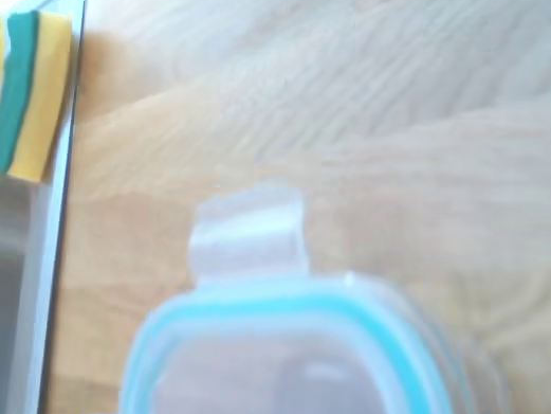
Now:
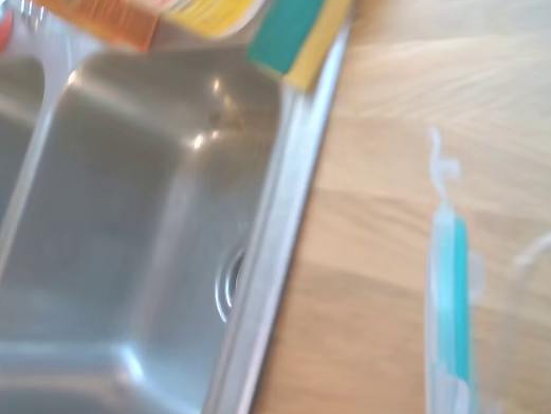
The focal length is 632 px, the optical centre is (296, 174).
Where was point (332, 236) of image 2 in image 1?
[76, 340]
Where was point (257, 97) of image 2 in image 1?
[15, 196]
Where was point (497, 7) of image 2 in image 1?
[177, 55]
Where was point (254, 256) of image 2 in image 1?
[13, 378]
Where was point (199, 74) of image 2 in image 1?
out of view
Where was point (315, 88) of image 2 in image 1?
[51, 175]
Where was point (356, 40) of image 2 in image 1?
[82, 116]
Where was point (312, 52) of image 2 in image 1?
[34, 138]
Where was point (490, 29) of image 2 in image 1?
[174, 79]
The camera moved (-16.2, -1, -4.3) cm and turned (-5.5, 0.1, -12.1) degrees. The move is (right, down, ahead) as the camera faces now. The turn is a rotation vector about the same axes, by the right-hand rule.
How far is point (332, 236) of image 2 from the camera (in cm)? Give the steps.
In image 1: (76, 340)
Lens distortion: small
Corrected for the turn = (76, 340) rotated by (5.5, -0.1, 12.1) degrees = (55, 228)
Disparity in x = 55 - 332 = -277 px
Pixels from centre = 55 - 296 = -241 px
Depth = (focal length * move right - pixels from centre * move ahead) / disparity = (632 * (-16.2) - (-241) * (-4.3)) / (-277) = (-10238.4 - 1036.3) / (-277) = -11274.7 / (-277) = 40.7 cm
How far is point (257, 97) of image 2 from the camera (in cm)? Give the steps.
In image 1: (15, 196)
Lens distortion: small
Corrected for the turn = (15, 196) rotated by (5.5, -0.1, 12.1) degrees = (20, 76)
Disparity in x = 20 - 257 = -237 px
Pixels from centre = 20 - 296 = -276 px
Depth = (focal length * move right - pixels from centre * move ahead) / disparity = (632 * (-16.2) - (-276) * (-4.3)) / (-237) = (-10238.4 - 1186.8) / (-237) = -11425.2 / (-237) = 48.2 cm
